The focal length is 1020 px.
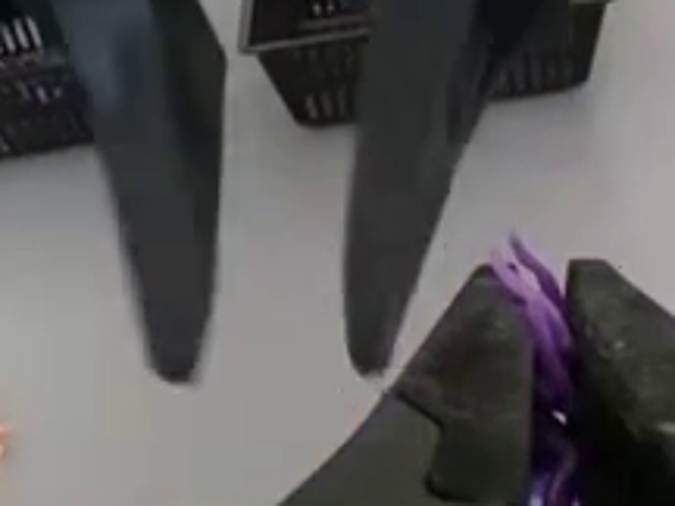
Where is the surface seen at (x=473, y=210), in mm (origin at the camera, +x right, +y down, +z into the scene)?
(53, -17, 388)

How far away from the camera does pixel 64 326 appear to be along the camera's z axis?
388 millimetres

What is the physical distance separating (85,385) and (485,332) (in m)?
0.30

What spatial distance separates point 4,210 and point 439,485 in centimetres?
40.7

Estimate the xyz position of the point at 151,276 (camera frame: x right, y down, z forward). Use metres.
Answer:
(-0.025, 0.003, 0.146)

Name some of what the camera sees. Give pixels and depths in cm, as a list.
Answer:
- purple spider (535, 301): 9.3 cm

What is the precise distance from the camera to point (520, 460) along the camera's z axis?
6.6 cm

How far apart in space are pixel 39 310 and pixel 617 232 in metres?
0.22

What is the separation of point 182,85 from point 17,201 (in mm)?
319

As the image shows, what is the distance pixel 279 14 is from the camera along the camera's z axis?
45.3 centimetres

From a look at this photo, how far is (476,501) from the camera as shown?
2.40 inches

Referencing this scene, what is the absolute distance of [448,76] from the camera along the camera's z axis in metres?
0.14

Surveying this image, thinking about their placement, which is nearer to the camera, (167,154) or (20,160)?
(167,154)

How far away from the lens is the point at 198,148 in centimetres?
14.7

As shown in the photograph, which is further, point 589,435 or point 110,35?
point 110,35

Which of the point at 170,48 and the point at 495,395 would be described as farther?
the point at 170,48

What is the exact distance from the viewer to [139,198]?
0.15 meters

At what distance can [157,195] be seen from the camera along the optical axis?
14.5cm
